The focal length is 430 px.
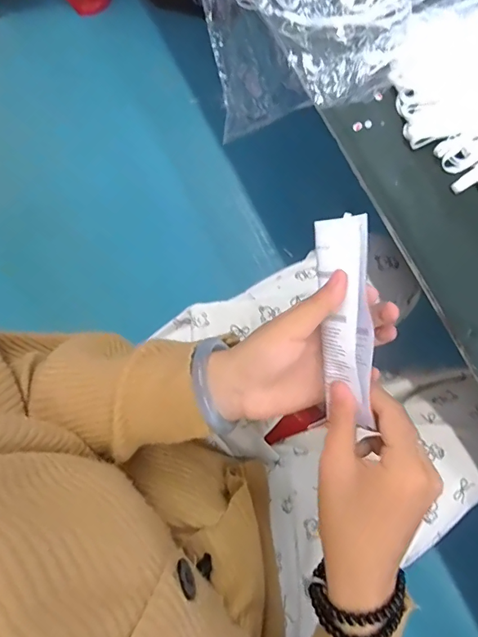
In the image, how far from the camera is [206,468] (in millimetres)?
432

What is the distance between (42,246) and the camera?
4.512ft

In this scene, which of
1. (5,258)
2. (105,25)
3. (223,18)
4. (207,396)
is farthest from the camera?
(5,258)

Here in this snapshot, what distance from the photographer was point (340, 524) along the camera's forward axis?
271 mm

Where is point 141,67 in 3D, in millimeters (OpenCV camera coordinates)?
(-307, -796, 1278)

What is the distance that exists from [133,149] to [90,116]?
0.18 meters

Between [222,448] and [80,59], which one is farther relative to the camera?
[80,59]

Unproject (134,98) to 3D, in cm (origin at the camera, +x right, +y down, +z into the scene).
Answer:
(-33.6, -72.3, 133.8)

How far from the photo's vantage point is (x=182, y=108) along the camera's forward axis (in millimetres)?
1313

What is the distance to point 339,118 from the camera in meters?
0.34

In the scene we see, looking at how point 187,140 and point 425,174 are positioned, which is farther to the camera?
point 187,140

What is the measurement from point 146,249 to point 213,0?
1070mm

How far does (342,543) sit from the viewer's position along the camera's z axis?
0.891ft

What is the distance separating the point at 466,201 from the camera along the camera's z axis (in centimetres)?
32.9

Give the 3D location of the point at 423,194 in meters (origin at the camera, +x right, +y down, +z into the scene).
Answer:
(0.157, -0.107, 0.338)

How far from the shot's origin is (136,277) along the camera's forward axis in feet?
4.74

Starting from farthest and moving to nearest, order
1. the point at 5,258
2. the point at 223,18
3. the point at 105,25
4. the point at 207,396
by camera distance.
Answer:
the point at 5,258
the point at 105,25
the point at 223,18
the point at 207,396

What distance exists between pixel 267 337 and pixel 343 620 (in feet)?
0.55

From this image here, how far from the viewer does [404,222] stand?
1.130 feet

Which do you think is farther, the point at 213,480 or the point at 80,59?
the point at 80,59

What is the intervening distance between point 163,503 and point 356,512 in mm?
195

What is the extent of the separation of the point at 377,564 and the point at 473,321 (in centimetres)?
18.8

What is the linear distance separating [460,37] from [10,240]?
132.4 centimetres
